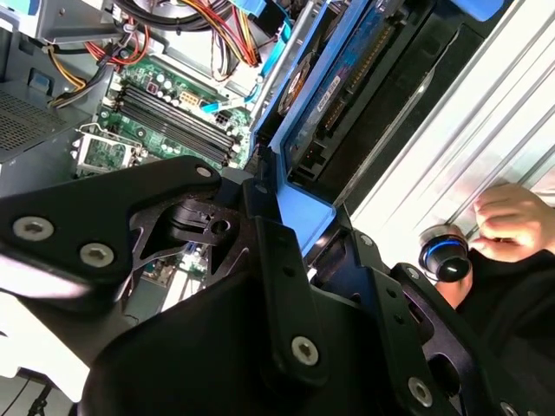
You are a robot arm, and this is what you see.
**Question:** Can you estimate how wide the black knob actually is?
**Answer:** 6.3 cm, roughly.

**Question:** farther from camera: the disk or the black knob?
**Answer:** The black knob.

